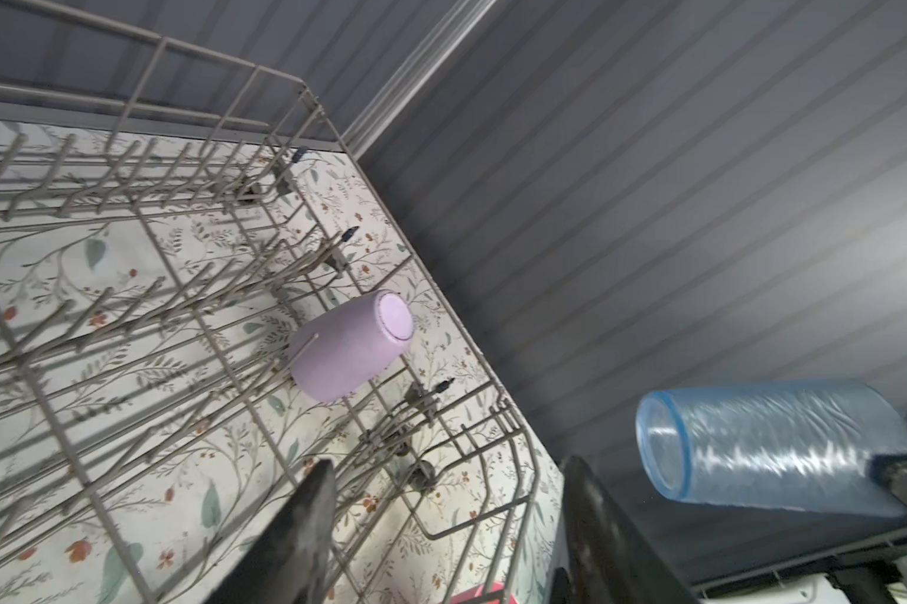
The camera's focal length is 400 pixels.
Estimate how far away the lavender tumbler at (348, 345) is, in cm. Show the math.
Physical size ≈ 12.3 cm
Edge pixels: (292, 376), (410, 313)
Size in the image = √((410 − 292)² + (376 − 313)²) = 134 px
Depth = focal length × physical size ÷ size in the image = 400 × 12.3 ÷ 134 = 36.7 cm
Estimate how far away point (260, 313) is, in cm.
42.5
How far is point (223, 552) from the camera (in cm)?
29.4
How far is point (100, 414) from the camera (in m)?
0.285
